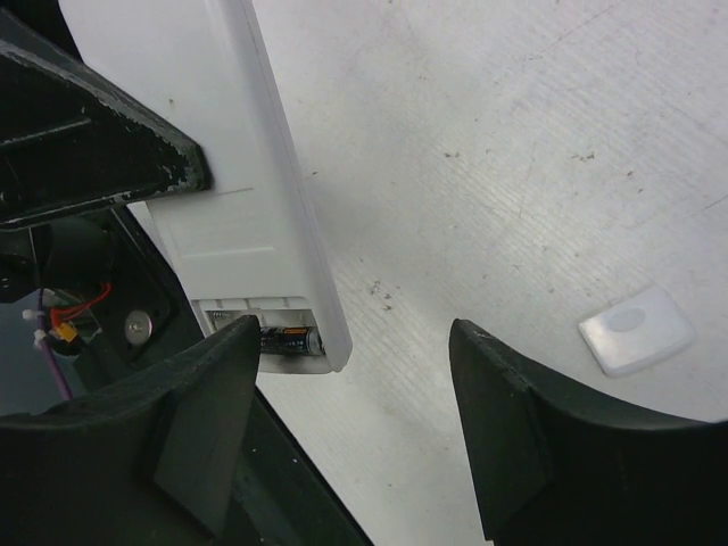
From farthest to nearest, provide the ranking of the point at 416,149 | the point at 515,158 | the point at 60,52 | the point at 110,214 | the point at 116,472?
the point at 110,214, the point at 416,149, the point at 515,158, the point at 60,52, the point at 116,472

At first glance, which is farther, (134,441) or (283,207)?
(283,207)

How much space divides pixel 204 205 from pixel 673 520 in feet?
0.41

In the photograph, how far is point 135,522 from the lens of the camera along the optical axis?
0.07 metres

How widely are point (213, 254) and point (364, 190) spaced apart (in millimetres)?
189

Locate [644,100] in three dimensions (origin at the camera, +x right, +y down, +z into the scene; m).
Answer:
(0.162, -0.098, 0.254)

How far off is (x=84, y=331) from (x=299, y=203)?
363 millimetres

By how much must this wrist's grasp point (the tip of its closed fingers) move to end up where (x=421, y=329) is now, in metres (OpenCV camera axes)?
(0.042, 0.019, 0.141)

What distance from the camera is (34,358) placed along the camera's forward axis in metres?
0.43

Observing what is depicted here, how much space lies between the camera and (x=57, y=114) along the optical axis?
0.401ft

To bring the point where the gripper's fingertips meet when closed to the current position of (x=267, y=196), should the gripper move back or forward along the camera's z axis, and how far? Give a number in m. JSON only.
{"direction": "back", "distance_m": 0.029}

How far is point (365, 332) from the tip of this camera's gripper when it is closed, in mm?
157

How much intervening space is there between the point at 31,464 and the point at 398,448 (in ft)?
0.87

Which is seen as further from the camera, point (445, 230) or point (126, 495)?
point (445, 230)

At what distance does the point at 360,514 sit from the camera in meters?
0.29

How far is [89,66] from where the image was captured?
12.2cm

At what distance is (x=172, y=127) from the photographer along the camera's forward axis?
4.68 inches

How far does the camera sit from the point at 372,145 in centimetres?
31.5

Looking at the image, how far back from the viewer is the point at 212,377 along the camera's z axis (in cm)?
10.3

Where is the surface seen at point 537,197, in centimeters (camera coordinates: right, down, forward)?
(10.7, -4.5, 27.1)

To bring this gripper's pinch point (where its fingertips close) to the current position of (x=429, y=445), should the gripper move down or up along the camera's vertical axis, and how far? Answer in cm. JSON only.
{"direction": "down", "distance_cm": 9.1}

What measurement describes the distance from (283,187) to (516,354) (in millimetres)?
74

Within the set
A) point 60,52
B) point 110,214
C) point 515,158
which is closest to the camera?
point 60,52

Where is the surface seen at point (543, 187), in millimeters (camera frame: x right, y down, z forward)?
(110, -51, 271)

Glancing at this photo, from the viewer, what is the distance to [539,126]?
275 mm

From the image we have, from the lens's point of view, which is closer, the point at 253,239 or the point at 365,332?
the point at 253,239

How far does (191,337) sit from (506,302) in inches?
9.55
